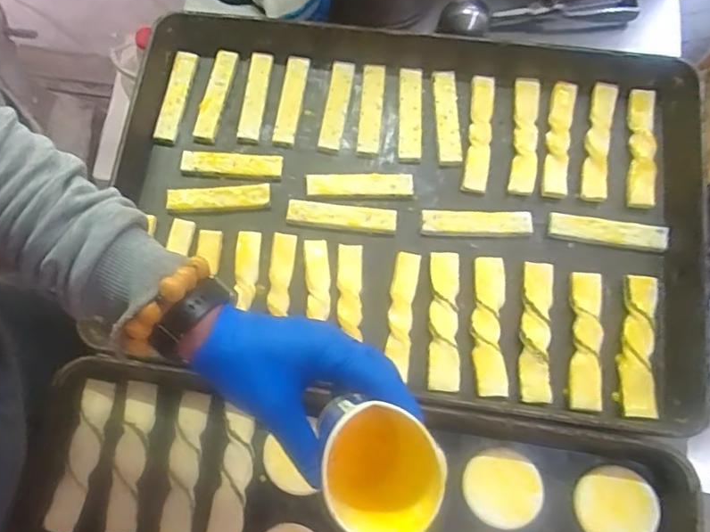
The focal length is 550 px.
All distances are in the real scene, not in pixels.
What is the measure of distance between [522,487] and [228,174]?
434 mm

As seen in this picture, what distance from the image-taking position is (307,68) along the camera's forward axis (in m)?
0.651

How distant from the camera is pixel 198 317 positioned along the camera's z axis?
0.345 m

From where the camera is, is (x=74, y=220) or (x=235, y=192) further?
(x=235, y=192)

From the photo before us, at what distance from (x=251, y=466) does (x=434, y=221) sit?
314 mm

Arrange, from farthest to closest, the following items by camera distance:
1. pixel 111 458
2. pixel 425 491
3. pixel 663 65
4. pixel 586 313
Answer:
pixel 663 65, pixel 586 313, pixel 111 458, pixel 425 491

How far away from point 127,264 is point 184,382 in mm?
231

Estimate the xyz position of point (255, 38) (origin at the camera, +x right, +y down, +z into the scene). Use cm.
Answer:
(-11.5, -25.9, 64.2)

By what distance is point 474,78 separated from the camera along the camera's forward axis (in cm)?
66.7

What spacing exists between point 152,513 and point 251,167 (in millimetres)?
369

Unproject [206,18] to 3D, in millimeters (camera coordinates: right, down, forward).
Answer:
(-167, -275, 621)

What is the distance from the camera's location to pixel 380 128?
639 millimetres

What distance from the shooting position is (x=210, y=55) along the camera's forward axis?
0.647 meters

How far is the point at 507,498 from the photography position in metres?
0.515

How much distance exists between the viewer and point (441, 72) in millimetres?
660

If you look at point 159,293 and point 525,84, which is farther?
point 525,84

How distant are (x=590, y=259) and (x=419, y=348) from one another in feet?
0.676

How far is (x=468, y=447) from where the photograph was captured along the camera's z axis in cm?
53.2

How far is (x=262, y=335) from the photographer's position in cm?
34.9

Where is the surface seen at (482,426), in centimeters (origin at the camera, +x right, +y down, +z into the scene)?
(11.6, 14.8, 51.1)

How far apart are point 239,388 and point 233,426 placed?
19.5 cm

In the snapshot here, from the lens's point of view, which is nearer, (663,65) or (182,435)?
(182,435)

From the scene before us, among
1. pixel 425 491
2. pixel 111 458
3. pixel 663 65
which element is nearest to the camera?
pixel 425 491
